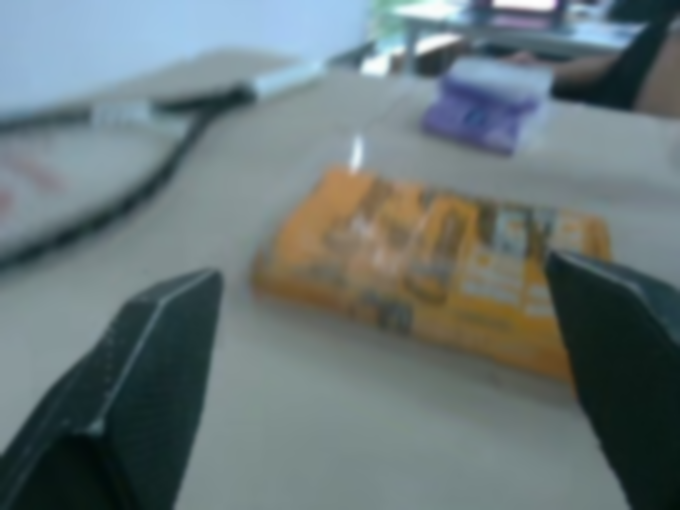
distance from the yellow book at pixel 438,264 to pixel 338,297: 2.6 in
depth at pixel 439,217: 13.6 in
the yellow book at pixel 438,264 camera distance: 11.9 in
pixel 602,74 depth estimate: 37.4 in
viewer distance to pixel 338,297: 11.6 in
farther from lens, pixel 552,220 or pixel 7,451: Pixel 552,220
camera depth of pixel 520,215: 13.5 in
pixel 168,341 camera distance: 2.9 in
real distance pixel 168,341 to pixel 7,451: 0.9 in
